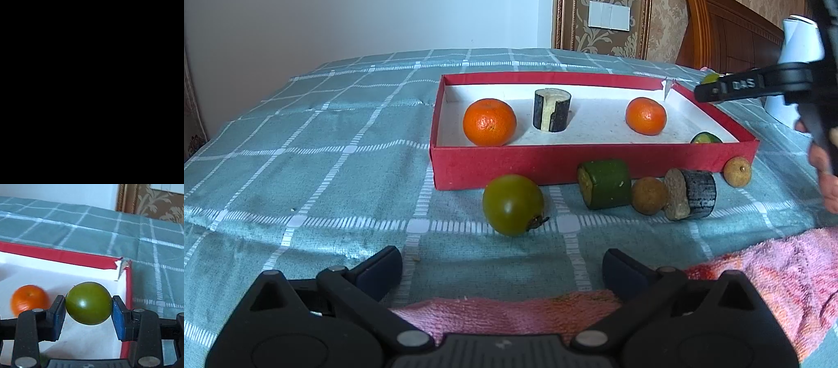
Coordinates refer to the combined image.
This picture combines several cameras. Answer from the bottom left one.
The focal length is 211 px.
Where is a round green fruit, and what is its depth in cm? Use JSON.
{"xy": [89, 303], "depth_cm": 12.2}
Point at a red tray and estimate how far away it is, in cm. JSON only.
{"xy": [32, 249], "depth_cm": 30.3}
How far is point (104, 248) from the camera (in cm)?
39.8
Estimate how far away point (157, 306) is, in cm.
25.9
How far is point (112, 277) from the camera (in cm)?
29.6
